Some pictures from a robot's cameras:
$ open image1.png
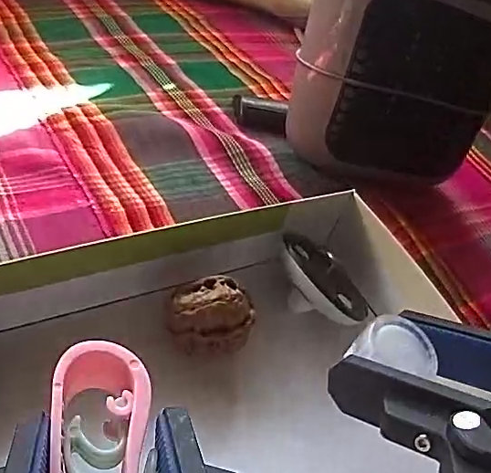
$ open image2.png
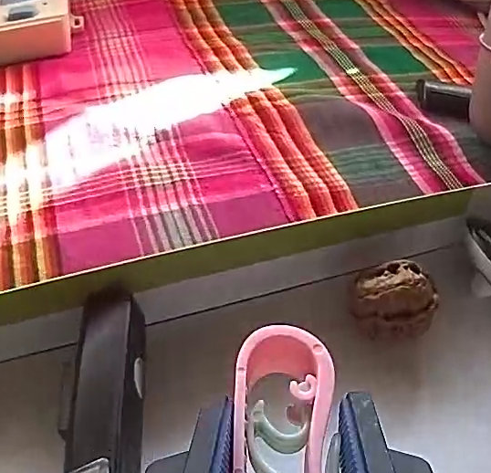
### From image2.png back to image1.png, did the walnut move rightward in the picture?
no

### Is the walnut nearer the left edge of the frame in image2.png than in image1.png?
no

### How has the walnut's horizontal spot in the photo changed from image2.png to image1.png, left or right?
left

